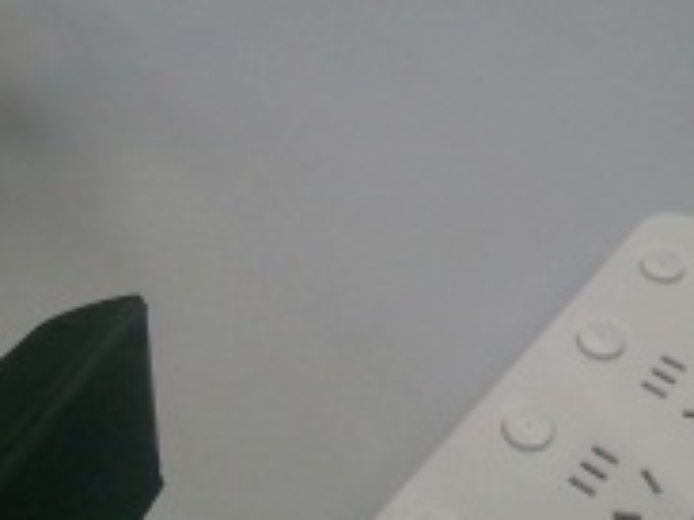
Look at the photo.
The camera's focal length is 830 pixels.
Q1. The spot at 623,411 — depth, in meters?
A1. The depth is 0.243m.

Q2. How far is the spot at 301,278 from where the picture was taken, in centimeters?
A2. Estimated at 33.1cm.

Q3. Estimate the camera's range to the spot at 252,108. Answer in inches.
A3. The depth is 16.3in.

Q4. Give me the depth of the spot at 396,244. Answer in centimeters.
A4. The camera is 34.2cm from the spot at 396,244.

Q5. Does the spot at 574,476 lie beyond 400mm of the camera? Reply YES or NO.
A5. NO

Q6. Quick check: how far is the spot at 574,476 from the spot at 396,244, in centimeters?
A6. Looks like 13.9cm.

